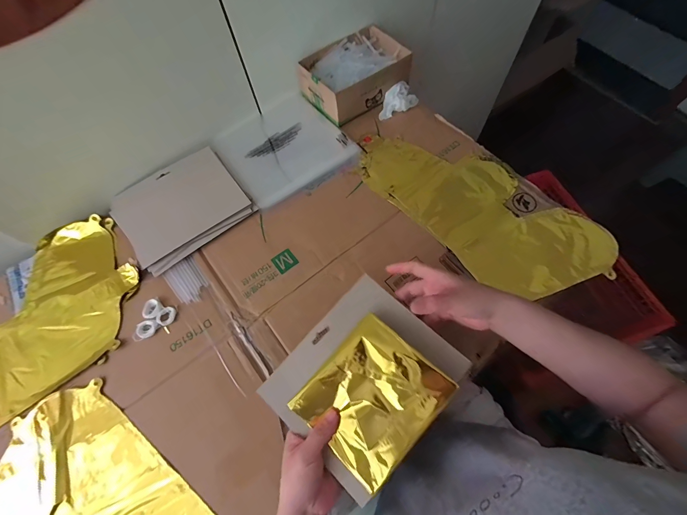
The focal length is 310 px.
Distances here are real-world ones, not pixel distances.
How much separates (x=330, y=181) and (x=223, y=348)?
320 mm

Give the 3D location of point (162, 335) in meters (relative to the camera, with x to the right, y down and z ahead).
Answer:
(-0.262, 0.113, 0.450)

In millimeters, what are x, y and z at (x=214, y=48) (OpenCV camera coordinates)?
(-261, -425, 631)

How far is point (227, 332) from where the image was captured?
44.7cm

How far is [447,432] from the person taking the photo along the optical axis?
424 mm

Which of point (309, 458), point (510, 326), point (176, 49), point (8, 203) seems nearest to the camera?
point (309, 458)

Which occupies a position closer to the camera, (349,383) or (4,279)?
(349,383)

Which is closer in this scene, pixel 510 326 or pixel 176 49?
pixel 510 326

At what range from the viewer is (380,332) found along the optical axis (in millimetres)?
362

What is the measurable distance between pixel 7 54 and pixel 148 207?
0.274 metres

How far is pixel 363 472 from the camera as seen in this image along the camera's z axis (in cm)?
32.5

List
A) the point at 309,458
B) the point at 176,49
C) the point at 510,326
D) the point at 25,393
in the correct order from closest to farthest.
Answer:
the point at 309,458 < the point at 510,326 < the point at 25,393 < the point at 176,49

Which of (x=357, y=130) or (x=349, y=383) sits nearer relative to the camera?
(x=349, y=383)

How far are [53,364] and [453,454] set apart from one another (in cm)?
55.3

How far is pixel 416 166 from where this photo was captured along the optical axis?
0.544m

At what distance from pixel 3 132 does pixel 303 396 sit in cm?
59.9

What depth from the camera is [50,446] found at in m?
0.392

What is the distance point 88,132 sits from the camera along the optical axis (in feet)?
1.870

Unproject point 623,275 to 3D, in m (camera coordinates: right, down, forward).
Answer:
(0.672, 0.043, 0.747)

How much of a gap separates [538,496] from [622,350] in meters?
0.186

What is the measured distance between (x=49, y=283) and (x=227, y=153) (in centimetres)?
36.5

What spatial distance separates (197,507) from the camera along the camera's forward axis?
36.8 cm

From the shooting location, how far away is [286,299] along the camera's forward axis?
463 millimetres
